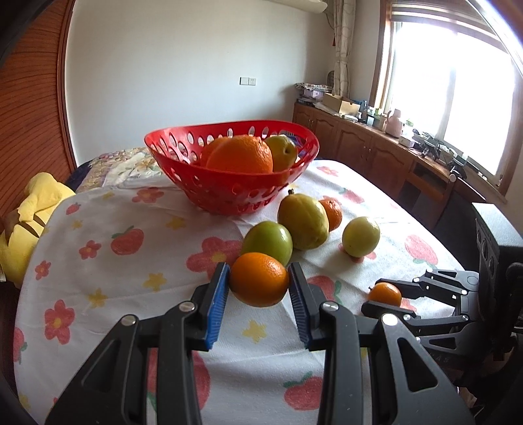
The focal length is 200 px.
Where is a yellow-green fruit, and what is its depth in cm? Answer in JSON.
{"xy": [300, 213], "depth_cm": 20.4}
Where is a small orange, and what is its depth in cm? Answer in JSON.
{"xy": [258, 280], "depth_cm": 10.2}
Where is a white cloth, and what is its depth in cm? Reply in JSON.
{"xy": [98, 273], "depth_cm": 16.6}
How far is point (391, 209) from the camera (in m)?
0.34
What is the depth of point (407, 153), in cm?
99.2
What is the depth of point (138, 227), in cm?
23.4
